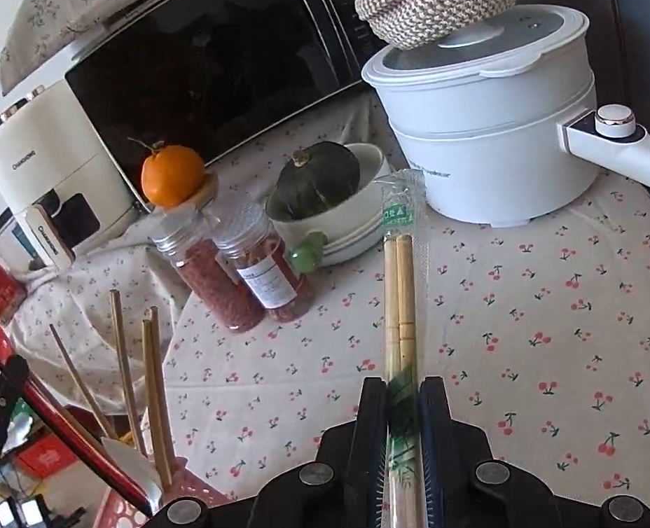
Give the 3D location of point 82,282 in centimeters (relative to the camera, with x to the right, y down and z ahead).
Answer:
(-41.6, 2.7, 65.2)

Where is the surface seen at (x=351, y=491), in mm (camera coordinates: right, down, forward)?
(4, 44, 75)

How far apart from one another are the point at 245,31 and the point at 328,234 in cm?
31.3

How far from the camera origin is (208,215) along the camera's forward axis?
48.1 cm

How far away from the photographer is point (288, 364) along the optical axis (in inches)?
16.16

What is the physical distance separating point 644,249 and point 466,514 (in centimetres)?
35.2

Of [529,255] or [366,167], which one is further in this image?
[366,167]

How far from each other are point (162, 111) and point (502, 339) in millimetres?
510

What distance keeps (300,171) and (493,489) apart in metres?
0.427

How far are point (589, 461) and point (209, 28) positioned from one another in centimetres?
61.5

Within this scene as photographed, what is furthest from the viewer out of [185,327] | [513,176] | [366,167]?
[185,327]

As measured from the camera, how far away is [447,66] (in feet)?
1.088

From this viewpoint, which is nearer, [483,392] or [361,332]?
[483,392]

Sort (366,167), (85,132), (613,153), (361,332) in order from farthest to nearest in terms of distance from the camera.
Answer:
(85,132) > (366,167) > (361,332) > (613,153)

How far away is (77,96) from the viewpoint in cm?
49.3

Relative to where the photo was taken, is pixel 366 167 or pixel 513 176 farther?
pixel 366 167

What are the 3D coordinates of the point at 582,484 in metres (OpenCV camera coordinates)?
(0.154, 0.138, 0.207)

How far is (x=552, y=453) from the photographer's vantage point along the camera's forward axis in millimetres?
233

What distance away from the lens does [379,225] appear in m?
0.454

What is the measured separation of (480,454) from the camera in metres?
0.081

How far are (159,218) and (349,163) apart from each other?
339 millimetres

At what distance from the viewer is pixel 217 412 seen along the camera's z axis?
40.6cm

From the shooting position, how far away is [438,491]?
72 millimetres
